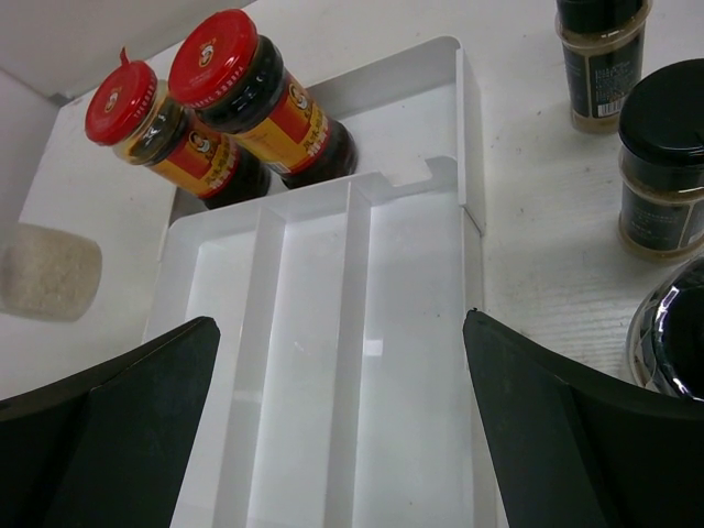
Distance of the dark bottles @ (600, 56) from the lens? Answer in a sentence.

The camera is separated from the dark bottles @ (600, 56) by 8.3 in.

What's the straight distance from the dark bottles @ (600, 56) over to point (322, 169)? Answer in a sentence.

A straight line from the dark bottles @ (600, 56) to point (322, 169) would be 7.2 in long.

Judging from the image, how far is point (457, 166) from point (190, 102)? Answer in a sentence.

The distance separating point (457, 166) and point (190, 102) is roughly 6.4 in.

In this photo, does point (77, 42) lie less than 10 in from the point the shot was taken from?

No

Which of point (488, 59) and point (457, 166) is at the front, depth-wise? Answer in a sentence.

Depth-wise, of point (488, 59) and point (457, 166), the nearer is point (457, 166).

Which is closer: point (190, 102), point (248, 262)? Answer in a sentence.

The nearer to the camera, of point (190, 102) and point (248, 262), is point (190, 102).

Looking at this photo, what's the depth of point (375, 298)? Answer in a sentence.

Point (375, 298) has a depth from the camera of 11.6 in.

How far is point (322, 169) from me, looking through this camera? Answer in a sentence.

The camera is separated from point (322, 169) by 12.6 in.

